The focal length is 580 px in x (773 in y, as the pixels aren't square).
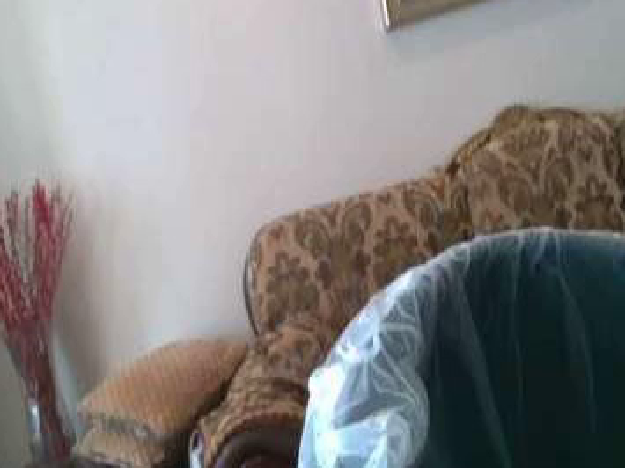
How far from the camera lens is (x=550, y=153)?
1.928m

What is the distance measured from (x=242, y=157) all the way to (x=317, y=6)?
50.1 cm

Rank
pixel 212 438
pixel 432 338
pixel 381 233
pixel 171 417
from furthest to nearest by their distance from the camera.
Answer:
pixel 381 233, pixel 171 417, pixel 212 438, pixel 432 338

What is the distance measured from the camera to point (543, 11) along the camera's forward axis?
2201 millimetres

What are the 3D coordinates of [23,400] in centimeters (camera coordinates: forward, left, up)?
(218.2, 112.1, -48.3)

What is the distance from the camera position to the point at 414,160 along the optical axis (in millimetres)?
2202

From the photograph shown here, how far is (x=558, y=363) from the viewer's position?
30.8 centimetres

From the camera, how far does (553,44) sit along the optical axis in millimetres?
2204

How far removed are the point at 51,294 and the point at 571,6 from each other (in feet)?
6.834

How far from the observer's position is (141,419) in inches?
65.11

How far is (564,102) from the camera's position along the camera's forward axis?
2.210 metres

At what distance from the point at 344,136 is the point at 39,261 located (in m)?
1.169

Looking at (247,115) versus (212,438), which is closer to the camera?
(212,438)

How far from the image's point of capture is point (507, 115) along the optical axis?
6.895 feet

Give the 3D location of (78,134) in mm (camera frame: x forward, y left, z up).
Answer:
(2169, 877, 277)

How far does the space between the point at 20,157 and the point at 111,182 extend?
34.8cm

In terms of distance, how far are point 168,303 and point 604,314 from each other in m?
2.025

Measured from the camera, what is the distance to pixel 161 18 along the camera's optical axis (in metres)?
2.161

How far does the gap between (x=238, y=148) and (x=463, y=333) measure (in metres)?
1.936

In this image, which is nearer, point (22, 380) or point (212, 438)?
point (212, 438)

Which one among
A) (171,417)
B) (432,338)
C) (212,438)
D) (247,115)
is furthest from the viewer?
(247,115)

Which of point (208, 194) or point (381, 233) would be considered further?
point (208, 194)

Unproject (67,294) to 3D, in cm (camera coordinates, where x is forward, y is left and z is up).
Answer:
(218.5, 93.9, -17.5)
